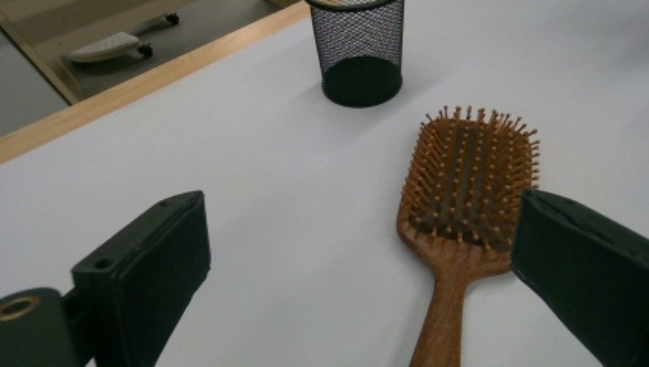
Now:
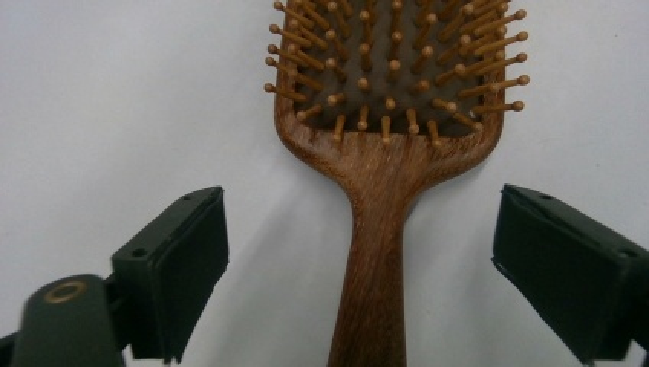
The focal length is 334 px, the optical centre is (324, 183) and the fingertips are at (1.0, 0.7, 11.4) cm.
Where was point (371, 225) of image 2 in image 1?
[445, 287]
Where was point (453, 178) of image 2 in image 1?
[498, 275]
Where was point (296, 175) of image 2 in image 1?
[400, 259]
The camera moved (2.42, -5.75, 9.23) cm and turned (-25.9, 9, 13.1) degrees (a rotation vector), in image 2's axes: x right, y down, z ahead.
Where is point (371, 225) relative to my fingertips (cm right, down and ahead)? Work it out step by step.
Same point in image 1: (445, 287)
Lens distortion: small
Corrected for the turn = (445, 287) rotated by (25.9, -9, -13.1) degrees = (389, 110)
Shift in y = 110 - 225 = -115 px
Pixels from centre = 110 - 183 = -73 px
Depth = (focal length · move down - pixels from centre · move ahead) / shift = (334 · (-5.75) - (-73) · 9.23) / (-115) = (-1920.5 - (-673.79)) / (-115) = -1246.71 / (-115) = 10.8 cm
Right of the camera = (x - centre x) · depth / focal length = (371 - 324) · 10.8 / 334 = 1.5 cm
Down from the camera = (y - centre y) · depth / focal length = (225 - 183) · 10.8 / 334 = 1.4 cm
From the fingertips = (right, down, depth) - fingertips = (1.5, 1.4, 10.8) - (1.0, 0.7, 11.4) = (0.5, 0.7, -0.6) cm
If I closed now, would that point be between the fingertips? yes
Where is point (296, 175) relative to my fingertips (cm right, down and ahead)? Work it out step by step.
Same point in image 1: (400, 259)
Lens distortion: small
Corrected for the turn = (400, 259) rotated by (25.9, -9, -13.1) degrees = (344, 93)
Shift in y = 93 - 175 = -82 px
Pixels from centre = 93 - 183 = -90 px
Depth = (focal length · move down - pixels from centre · move ahead) / shift = (334 · (-5.75) - (-90) · 9.23) / (-82) = (-1920.5 - (-830.7)) / (-82) = -1089.8 / (-82) = 13.3 cm
Right of the camera = (x - centre x) · depth / focal length = (296 - 324) · 13.3 / 334 = -1.1 cm
Down from the camera = (y - centre y) · depth / focal length = (175 - 183) · 13.3 / 334 = -0.3 cm
From the fingertips = (right, down, depth) - fingertips = (-1.1, -0.3, 13.3) - (1.0, 0.7, 11.4) = (-2.1, -1.0, 1.9) cm
If I closed now, would that point be between the fingertips? no
